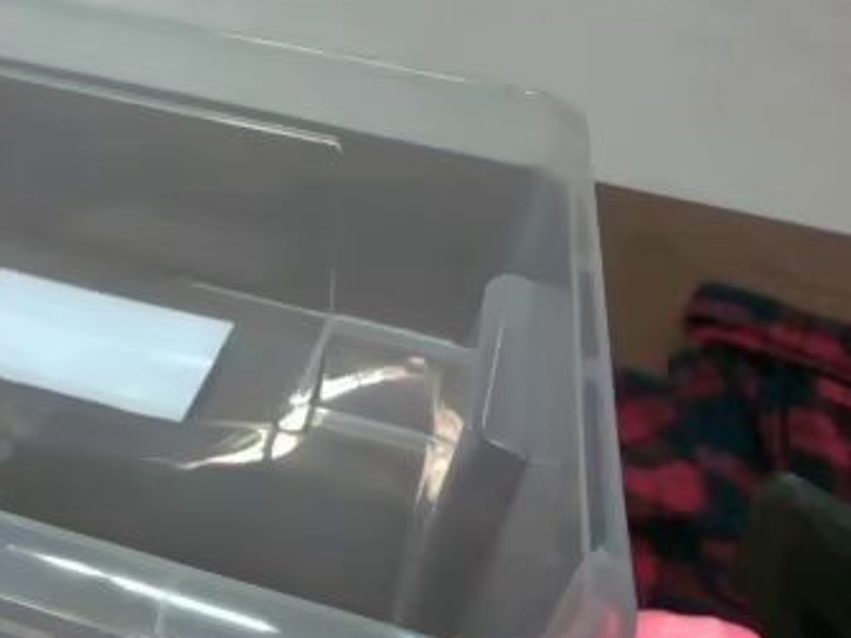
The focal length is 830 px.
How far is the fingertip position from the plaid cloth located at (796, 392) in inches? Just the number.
12.4
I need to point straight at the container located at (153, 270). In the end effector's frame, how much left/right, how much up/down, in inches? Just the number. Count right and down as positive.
(-3.6, 4.5)
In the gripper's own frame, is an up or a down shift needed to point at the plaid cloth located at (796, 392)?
down
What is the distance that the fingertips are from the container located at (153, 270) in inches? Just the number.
12.8
